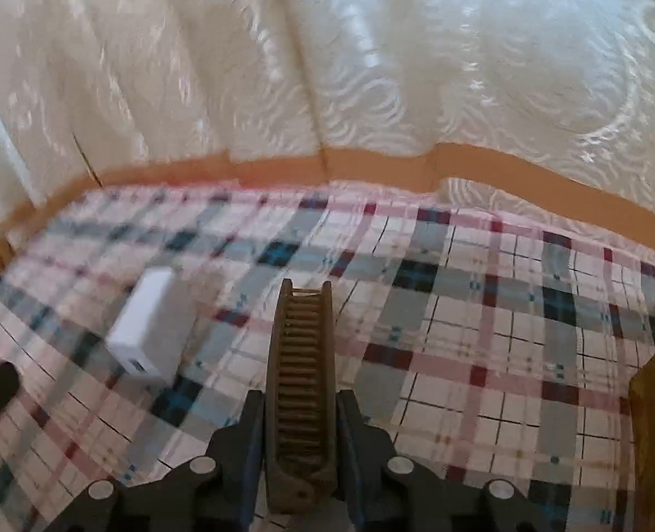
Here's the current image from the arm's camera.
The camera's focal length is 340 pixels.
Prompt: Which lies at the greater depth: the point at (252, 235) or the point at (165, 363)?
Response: The point at (252, 235).

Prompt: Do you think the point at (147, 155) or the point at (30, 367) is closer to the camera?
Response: The point at (30, 367).

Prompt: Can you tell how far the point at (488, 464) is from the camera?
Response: 10.2 centimetres.

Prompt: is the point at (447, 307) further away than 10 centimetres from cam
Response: Yes.

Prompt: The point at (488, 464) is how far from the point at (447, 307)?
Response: 7.9 centimetres.

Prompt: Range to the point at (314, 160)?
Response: 24.8 centimetres.

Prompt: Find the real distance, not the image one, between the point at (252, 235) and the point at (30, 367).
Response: 18.7 centimetres.

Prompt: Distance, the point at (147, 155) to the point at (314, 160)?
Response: 18.6 centimetres.

